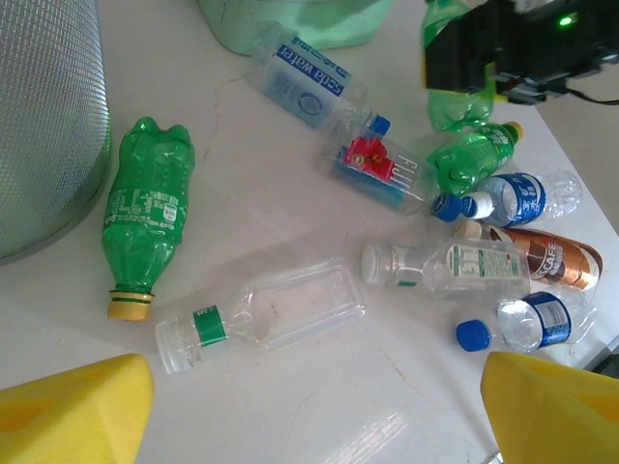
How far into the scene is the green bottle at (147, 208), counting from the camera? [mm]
282mm.
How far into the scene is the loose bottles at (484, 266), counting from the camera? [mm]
366mm.
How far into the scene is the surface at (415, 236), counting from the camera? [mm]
429mm.
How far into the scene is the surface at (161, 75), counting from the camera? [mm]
388mm.
